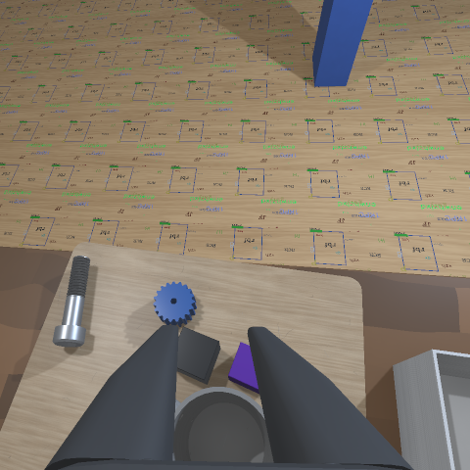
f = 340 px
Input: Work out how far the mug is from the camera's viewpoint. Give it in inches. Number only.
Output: 11.9
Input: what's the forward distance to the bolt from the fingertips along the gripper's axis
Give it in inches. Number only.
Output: 7.5
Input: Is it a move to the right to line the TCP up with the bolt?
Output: no
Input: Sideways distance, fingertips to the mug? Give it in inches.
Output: 0.7 right
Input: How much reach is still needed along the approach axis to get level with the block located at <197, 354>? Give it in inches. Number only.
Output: 5.3
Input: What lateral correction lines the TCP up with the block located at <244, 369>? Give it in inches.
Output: 1.5 right
